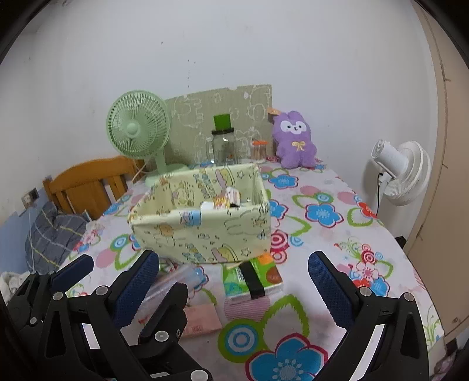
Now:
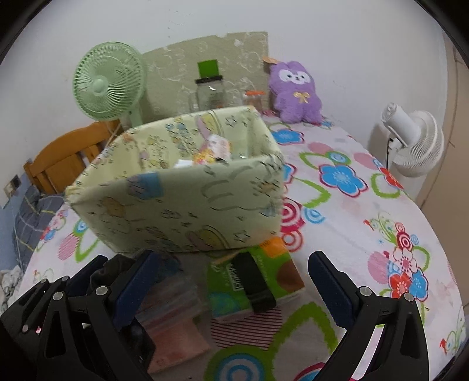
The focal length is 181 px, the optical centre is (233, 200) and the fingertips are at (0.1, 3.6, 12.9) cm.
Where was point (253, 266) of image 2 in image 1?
[251, 269]
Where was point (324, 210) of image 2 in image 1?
[304, 237]
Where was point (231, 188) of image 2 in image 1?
[240, 222]
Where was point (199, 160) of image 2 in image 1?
[219, 203]
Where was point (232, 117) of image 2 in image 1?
[241, 171]
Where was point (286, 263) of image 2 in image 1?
[272, 268]
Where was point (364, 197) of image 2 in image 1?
[339, 227]
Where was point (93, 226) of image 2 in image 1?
[145, 242]
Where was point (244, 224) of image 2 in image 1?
[247, 244]
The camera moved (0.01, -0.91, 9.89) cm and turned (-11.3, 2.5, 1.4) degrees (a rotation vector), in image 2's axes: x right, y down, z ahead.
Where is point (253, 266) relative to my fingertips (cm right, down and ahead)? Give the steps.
Same point in image 1: (251, 269)
Lens distortion: small
Without the rotation = (251, 269) rotated by (11.3, -2.5, -1.4) degrees = (243, 230)
Parallax in y = 230 − 266 = -36 px
Pixels from centre = 230 − 200 = 30 px
Depth = (focal length × move down − pixels from centre × move ahead) ÷ parallax = (181 × (-0.91) − 30 × 9.89) ÷ (-36) = (-164.71 − 296.7) ÷ (-36) = -461.41 ÷ (-36) = 12.8 cm
Right of the camera ≈ 1.5 cm
Down from the camera ≈ 4.9 cm
From the fingertips = (right, down, depth) − fingertips = (1.5, 4.9, 12.8) − (0.1, 3.6, 12.9) = (1.4, 1.3, -0.1) cm
Between the fingers? maybe
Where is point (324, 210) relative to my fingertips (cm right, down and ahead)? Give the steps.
Same point in image 1: (304, 237)
Lens distortion: small
Without the rotation = (304, 237) rotated by (11.3, -2.5, -1.4) degrees = (294, 199)
Parallax in x = 294 − 324 = -30 px
Pixels from centre = 294 − 233 = 61 px
Depth = (focal length × move right − pixels from centre × move ahead) ÷ parallax = (181 × 0.01 − 61 × 9.89) ÷ (-30) = (1.81 − 603.29) ÷ (-30) = -601.48 ÷ (-30) = 20.0 cm
Right of the camera ≈ 11.2 cm
Down from the camera ≈ 1.2 cm
From the fingertips = (right, down, depth) − fingertips = (11.2, 1.2, 20.0) − (0.1, 3.6, 12.9) = (11.1, -2.4, 7.1) cm
Between the fingers? no
